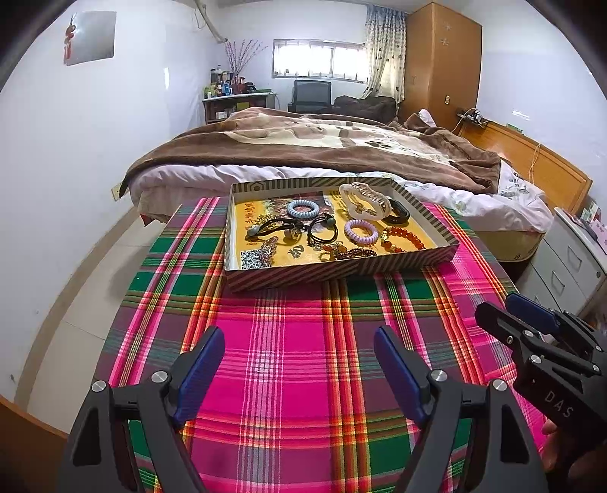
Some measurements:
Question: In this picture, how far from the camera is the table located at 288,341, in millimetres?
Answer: About 216 millimetres.

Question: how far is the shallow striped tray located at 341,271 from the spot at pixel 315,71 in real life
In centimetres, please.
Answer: About 294.7 centimetres.

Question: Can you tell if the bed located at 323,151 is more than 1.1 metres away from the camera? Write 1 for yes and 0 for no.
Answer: 0

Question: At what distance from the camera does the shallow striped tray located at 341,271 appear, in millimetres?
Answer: About 266 millimetres.

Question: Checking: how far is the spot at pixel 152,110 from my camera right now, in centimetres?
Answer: About 120.8 centimetres.

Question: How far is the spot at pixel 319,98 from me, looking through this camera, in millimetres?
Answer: About 2172 millimetres.

